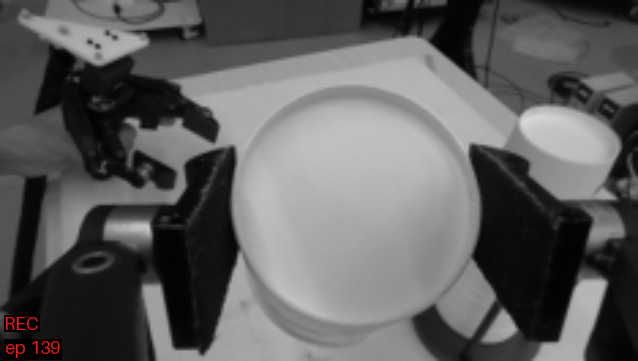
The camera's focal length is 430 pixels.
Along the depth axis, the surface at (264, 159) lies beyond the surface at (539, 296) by 0.8 inches.
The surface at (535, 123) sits 9.5 inches from the camera.
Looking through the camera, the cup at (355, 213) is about 3.9 inches away.
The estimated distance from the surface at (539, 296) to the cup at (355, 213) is 1.6 inches.
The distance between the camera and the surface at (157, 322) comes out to 13.5 inches.
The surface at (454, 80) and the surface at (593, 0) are 100.1 inches apart.
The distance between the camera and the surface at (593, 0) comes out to 101.0 inches.
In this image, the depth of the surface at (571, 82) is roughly 73.5 inches.
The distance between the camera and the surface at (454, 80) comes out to 25.7 inches.
